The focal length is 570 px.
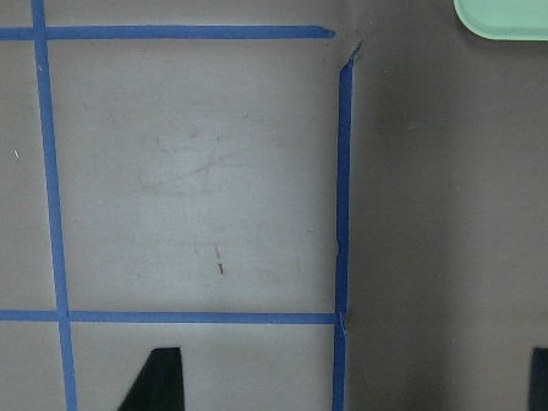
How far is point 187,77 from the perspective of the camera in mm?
451

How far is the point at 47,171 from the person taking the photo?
1.573 ft

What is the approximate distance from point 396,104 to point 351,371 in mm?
235

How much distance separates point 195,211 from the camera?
0.479m

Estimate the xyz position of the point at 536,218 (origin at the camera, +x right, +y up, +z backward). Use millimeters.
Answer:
(216, -11, -461)

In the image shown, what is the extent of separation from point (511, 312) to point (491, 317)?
0.018 meters

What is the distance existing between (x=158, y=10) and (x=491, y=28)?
256 mm

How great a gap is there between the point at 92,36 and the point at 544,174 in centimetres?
37.6

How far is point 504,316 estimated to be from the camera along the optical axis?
484 millimetres

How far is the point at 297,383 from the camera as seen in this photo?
1.682 feet

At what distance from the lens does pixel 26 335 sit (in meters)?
0.519

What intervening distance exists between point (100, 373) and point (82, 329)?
0.044 metres

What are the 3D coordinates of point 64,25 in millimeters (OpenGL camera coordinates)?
(-163, 141, -449)

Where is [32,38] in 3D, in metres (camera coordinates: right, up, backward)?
(-0.189, 0.131, -0.453)

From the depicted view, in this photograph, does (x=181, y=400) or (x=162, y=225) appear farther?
(x=162, y=225)

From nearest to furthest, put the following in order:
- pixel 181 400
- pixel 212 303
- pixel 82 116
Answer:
pixel 181 400 → pixel 82 116 → pixel 212 303

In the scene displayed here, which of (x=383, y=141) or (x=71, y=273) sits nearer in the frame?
(x=383, y=141)

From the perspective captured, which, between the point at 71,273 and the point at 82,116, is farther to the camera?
the point at 71,273

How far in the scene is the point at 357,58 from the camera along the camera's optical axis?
439 millimetres

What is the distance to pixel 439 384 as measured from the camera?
19.82 inches

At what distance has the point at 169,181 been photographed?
474 millimetres

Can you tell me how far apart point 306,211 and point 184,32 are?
172 millimetres

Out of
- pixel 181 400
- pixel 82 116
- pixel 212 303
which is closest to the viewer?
pixel 181 400
